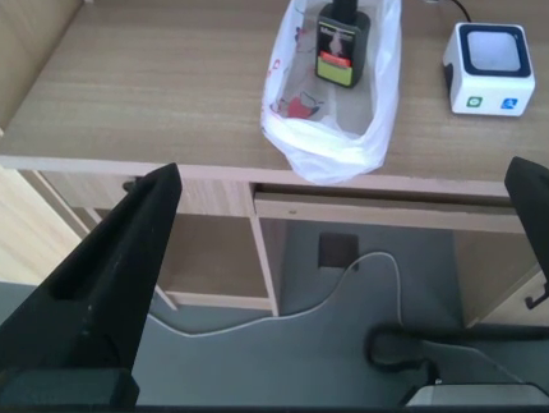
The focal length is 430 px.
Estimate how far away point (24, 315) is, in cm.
7.8
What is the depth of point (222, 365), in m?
1.063
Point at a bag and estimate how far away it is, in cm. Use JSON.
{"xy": [337, 109], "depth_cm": 57.2}
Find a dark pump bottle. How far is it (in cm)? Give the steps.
Position in the image: (344, 23)
Opposite edges: (318, 33), (367, 36)
Apparent size = sqrt((367 - 318)^2 + (36 - 33)^2) = 49 px
Actual size ≈ 6.1 cm
Distance = focal length * actual size / apparent size = 430 * 6.1 / 49 = 53.5 cm
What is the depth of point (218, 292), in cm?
105.0
